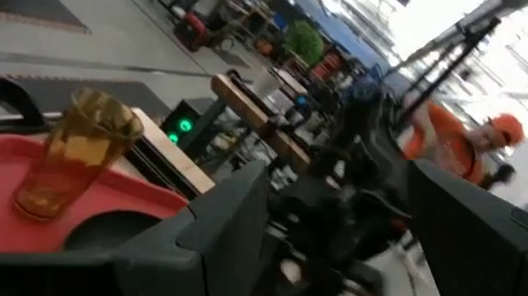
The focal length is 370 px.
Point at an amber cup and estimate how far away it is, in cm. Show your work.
Location: (99, 128)
Endpoints: (44, 219), (116, 100)
Size in pixels = √((116 - 44)² + (219 - 100)²) = 139 px
Physical size ≈ 16.9 cm
Depth = focal length · physical size / size in pixels = 370 · 16.9 / 139 = 45.0 cm
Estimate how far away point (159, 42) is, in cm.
475.6
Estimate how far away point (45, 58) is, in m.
2.587
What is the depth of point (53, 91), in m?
2.334
